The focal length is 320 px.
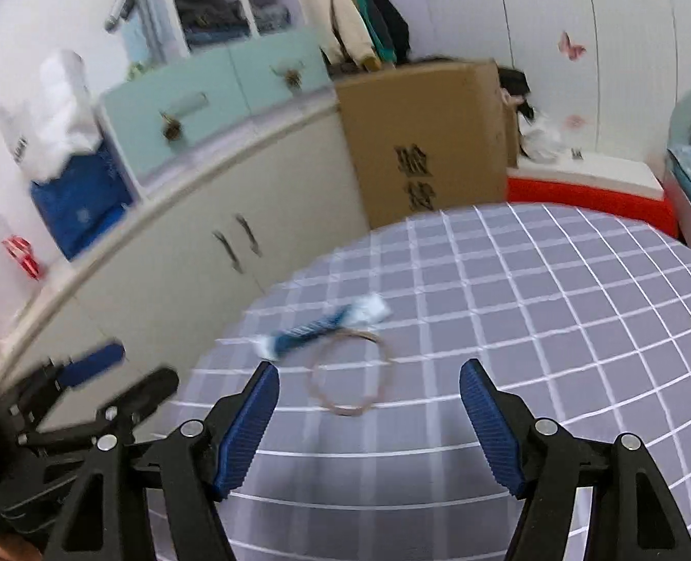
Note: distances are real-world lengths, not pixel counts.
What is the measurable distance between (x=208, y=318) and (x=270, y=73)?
717 mm

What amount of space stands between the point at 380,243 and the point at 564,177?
1.077 meters

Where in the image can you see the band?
(350, 372)

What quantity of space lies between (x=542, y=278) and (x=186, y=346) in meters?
0.724

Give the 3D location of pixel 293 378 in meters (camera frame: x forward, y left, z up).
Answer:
(0.221, 0.039, -0.071)

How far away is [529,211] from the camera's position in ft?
0.963

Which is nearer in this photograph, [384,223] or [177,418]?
[177,418]

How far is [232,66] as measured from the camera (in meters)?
0.684

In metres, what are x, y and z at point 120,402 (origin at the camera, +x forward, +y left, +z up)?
(0.116, 0.109, -0.058)

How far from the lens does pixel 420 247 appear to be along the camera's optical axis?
299 millimetres

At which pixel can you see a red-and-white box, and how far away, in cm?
[588, 193], 88.8 cm

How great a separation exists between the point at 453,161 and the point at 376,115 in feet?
0.858

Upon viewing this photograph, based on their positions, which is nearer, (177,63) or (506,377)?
(506,377)

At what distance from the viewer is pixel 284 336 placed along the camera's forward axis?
0.774 feet

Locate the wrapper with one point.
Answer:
(324, 329)

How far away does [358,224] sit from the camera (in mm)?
1134

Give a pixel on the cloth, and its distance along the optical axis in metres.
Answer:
[521,326], 0.196 metres

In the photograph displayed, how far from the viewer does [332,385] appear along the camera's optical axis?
0.208m

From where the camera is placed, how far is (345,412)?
0.189 metres

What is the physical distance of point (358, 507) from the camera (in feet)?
0.455

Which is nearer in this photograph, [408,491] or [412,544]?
[412,544]
